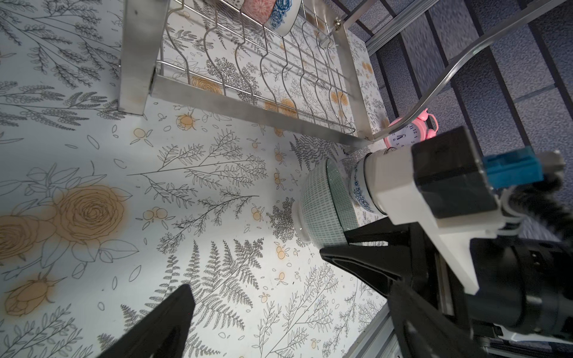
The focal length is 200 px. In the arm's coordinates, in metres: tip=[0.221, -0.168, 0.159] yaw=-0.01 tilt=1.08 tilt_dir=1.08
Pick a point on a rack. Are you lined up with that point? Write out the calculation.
Rack: pixel (136, 55)
Spot straight below the gripper: (193, 284)
Offset right in the image: about -0.089 m
Offset up in the image: about 0.140 m
Image right, in the arm's axes = (cos(yaw), sin(yaw)) = (cos(-0.01), sin(-0.01)) = (1.000, -0.010)
Image up, in the arm's axes = (-sin(yaw), cos(yaw)) = (0.010, 1.000)
Move = offset right * image right + offset up * image up = -0.089 * (1.000, -0.010) + 0.140 * (0.010, 1.000) = (-0.088, 0.141) m
Target = tip + move = (0.221, -0.168) + (-0.088, 0.141) = (0.133, -0.027) m
Length of the move = sqrt((-0.088)^2 + 0.141^2) = 0.166 m
Lined up (within 0.02 m)? 0.166 >= 0.02, so no
